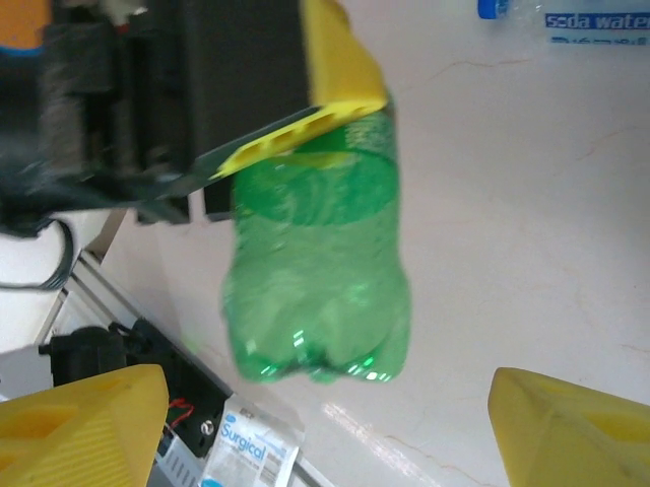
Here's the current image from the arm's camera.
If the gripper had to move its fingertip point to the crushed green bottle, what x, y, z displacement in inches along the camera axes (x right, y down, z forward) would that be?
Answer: (-0.1, -0.7, 1.2)
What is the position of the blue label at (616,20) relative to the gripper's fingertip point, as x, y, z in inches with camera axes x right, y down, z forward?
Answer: (8.6, -7.9, 8.0)
